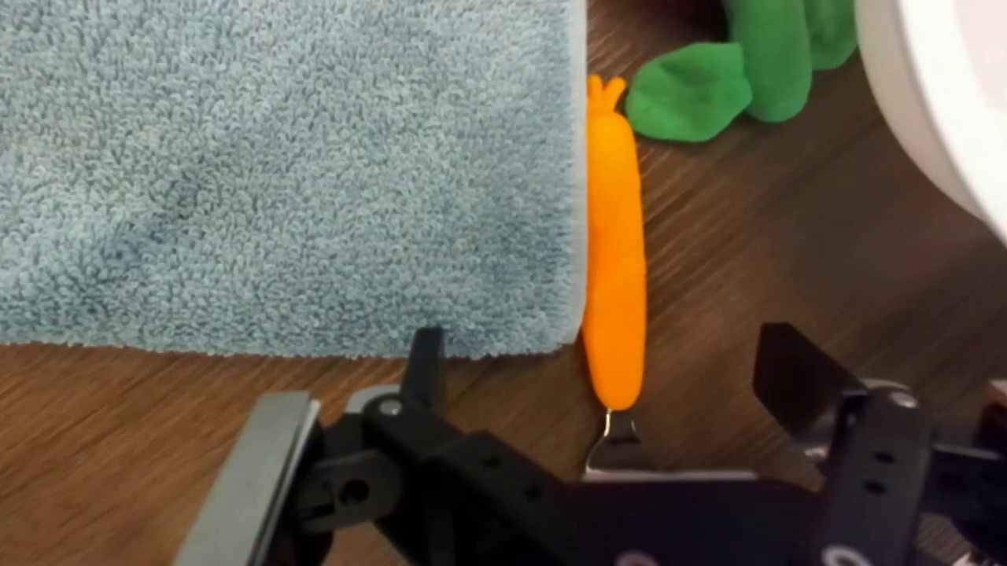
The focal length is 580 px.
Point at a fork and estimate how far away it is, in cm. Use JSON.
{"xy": [615, 259], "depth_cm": 17.6}
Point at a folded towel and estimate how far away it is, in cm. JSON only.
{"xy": [314, 173], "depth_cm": 15.7}
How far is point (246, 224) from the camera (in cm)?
15.5
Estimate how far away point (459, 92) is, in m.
0.158
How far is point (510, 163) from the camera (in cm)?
16.0
